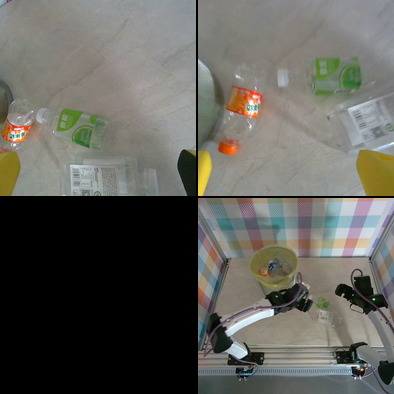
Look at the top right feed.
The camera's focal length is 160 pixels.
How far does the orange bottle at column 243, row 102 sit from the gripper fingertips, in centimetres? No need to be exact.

17 centimetres

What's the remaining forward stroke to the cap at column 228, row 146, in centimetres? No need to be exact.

13 centimetres

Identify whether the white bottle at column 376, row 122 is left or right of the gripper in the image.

Right

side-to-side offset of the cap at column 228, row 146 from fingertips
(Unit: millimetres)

Left by 89 millimetres

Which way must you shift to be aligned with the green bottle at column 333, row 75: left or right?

Right

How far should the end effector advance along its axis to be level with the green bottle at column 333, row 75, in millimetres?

179 millimetres

